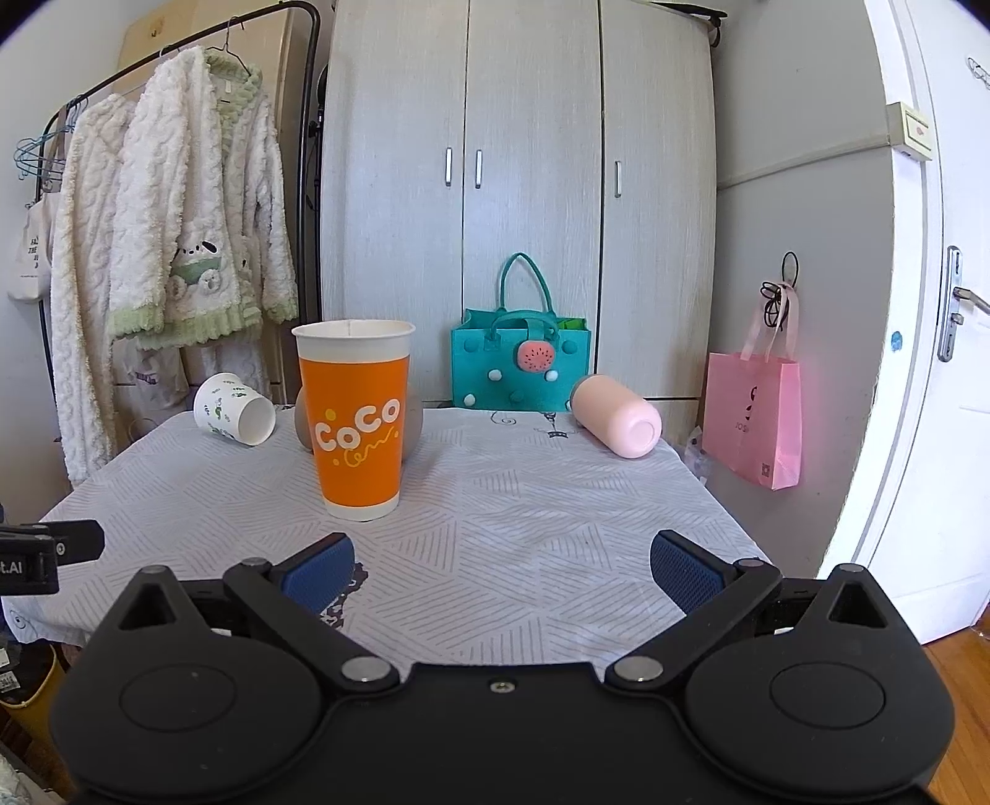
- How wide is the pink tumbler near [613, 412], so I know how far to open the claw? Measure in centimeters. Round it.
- ~6 centimeters
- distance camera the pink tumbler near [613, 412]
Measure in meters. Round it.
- ~0.43 meters
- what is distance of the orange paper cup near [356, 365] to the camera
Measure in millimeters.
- ~272 millimeters
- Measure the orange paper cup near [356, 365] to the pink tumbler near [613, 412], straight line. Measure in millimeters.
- ~258 millimeters
